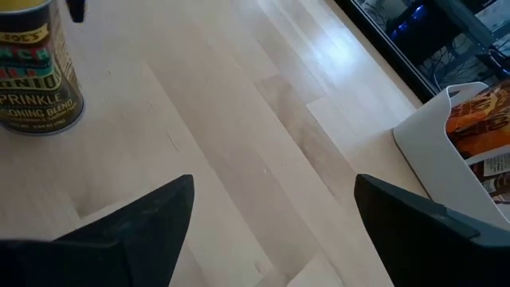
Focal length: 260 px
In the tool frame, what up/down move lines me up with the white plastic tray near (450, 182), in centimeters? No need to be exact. down: 9 centimeters
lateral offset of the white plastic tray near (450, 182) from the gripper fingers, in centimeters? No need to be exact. right: 22 centimeters
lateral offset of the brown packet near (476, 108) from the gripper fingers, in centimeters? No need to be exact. right: 25 centimeters
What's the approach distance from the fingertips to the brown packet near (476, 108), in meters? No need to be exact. 0.20 meters
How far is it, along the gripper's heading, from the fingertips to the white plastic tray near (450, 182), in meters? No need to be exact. 0.17 meters
